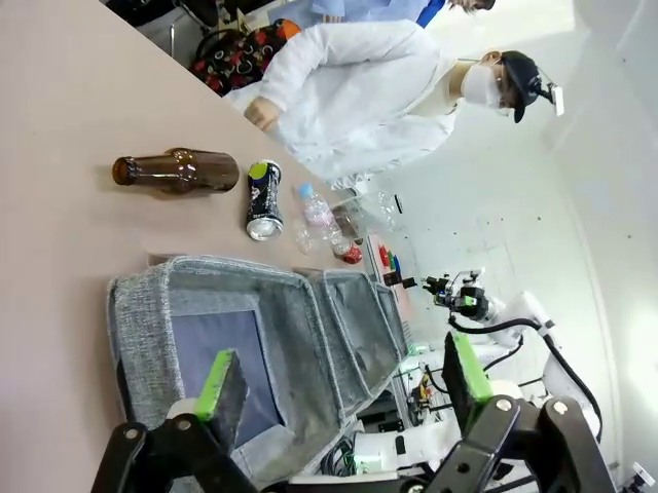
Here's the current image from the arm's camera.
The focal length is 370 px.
Report the depth value at pixel (490,157). Answer in m.
3.366 meters
the depth at pixel (52,334), in m?
0.214 meters
What distance is pixel (441,176) from the camera at, in m?
3.550 meters
What distance is pixel (425,219) from the camera at, in m?
3.616 meters
Could you estimate how far pixel (75,346) is from the camera, in m?
0.231 meters
Can you tell if pixel (193,329) is more than 0.15 meters away from the camera? (Y/N)
Y
Find the distance between pixel (154,186) and the camera. Answer in m.
0.343 meters
